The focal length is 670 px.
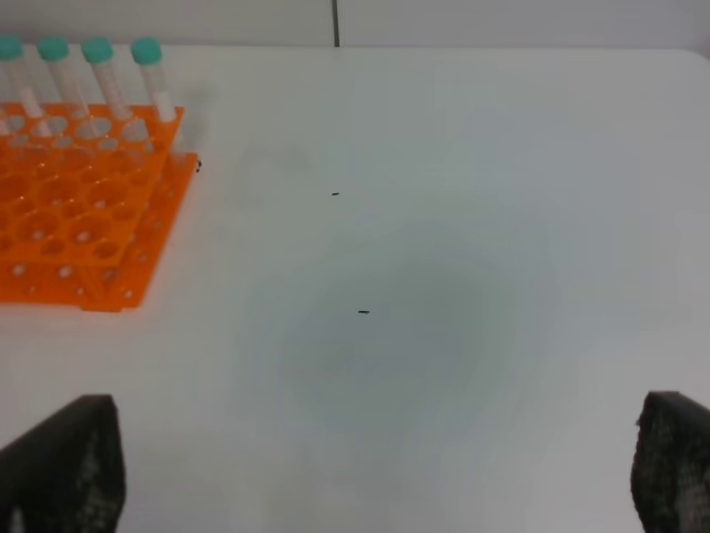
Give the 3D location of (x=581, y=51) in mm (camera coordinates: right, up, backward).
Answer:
(226, 218, -689)

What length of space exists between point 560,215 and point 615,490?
22.2cm

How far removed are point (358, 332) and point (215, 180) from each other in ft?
0.657

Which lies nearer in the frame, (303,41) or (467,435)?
(467,435)

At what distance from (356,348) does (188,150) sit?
0.853ft

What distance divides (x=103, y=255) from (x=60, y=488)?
0.387m

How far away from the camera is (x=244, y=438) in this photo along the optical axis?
41.2 cm

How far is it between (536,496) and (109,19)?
62.3cm

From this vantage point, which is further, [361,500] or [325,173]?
[325,173]

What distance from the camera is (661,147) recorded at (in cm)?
58.6

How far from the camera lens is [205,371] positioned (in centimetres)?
44.4

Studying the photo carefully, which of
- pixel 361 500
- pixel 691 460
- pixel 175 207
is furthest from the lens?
pixel 175 207

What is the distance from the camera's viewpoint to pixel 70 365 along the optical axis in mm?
451

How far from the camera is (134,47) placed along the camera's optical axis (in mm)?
497

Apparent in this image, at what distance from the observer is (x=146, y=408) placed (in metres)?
0.428

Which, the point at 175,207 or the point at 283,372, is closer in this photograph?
the point at 283,372

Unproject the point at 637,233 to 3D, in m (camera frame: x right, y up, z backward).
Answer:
(0.213, 0.026, -0.518)

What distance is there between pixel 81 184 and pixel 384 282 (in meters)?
0.230

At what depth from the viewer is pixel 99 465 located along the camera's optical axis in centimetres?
10.5

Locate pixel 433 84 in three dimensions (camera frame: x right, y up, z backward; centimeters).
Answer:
(7.3, 17.7, -65.7)

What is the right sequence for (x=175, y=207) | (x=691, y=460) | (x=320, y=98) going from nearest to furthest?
(x=691, y=460) < (x=175, y=207) < (x=320, y=98)

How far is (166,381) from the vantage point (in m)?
0.441

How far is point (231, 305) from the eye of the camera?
481 millimetres
